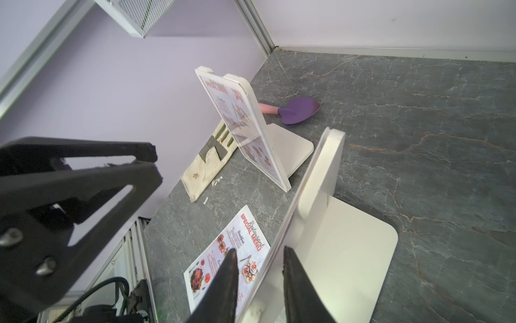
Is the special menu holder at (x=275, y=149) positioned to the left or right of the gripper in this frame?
right
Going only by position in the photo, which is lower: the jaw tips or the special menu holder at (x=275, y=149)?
the jaw tips
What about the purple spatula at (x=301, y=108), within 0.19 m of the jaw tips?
no
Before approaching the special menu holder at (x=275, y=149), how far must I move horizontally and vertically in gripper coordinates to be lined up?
0.022 m right, then 0.026 m down
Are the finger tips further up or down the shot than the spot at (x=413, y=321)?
up
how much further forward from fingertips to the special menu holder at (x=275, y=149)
0.190 m
